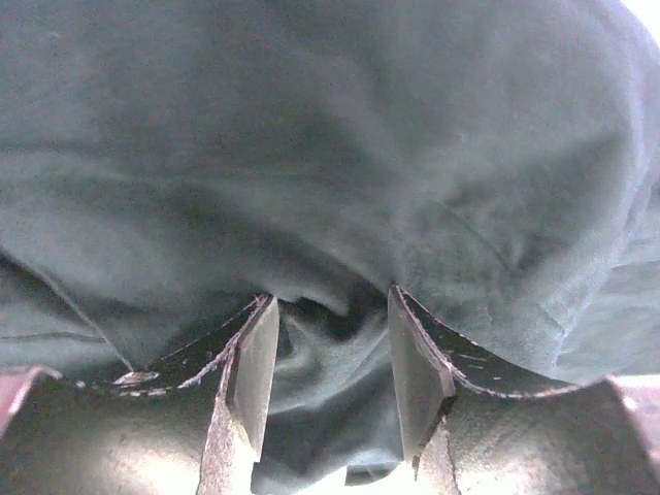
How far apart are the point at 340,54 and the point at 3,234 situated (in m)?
0.101

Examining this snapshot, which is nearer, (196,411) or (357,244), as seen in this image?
(196,411)

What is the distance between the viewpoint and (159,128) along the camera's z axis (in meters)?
0.104

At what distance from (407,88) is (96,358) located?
12.9 cm

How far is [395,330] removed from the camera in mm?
130

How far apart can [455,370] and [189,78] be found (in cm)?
9.2

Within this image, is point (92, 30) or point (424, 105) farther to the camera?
point (424, 105)

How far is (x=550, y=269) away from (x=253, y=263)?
11.3 cm

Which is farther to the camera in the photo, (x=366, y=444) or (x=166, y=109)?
(x=366, y=444)

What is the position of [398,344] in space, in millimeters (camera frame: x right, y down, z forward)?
(19, 30, 125)

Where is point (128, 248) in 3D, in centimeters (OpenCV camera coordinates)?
(-6.0, 0.0, 11.7)

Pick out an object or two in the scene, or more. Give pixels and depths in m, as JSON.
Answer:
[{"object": "black cloth", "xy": [330, 339], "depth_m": 0.142}]

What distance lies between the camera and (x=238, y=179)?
0.381ft

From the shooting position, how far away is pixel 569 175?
0.141 m

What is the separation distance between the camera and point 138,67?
96 millimetres

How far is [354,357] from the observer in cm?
15.1

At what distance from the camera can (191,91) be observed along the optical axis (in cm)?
10.2

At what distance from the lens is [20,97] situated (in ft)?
0.303
